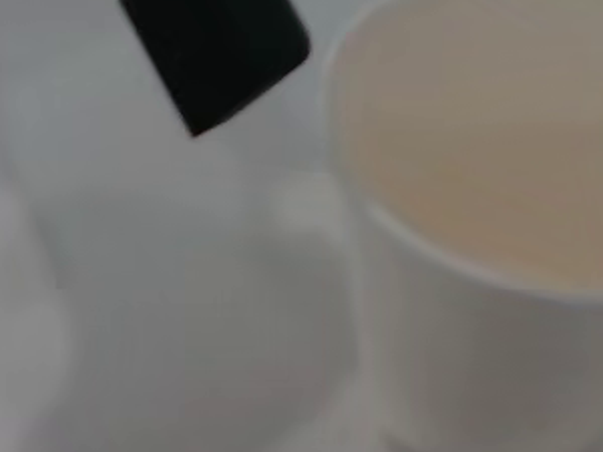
Query: please estimate depth for pixel [99, 306]
Roughly is fine. Spell it out.
Result: twenty-eight centimetres
Query: Figure out the depth difference between pixel [101, 113] and the closer pixel [208, 420]
Roughly is fine. Spell it out.
Result: five centimetres
Query: Quick one: depth of pixel [463, 390]? Roughly is fine. Spell it out.
Result: twenty-two centimetres
Query: Measure pixel [497, 380] to pixel [463, 390], straight line. Roughly is fine. Spell it out.
Result: one centimetre
Query: camera to pixel [497, 380] distance pls
Roughly is fine. Spell it out.
Result: twenty-one centimetres
Query: How far does the camera sit from pixel [218, 344]? Roughly is fine. Spell it out.
Result: twenty-seven centimetres
Query: What depth would a depth sensor at the camera report for pixel [49, 430]? Roughly is fine. Spell it out.
Result: twenty-six centimetres
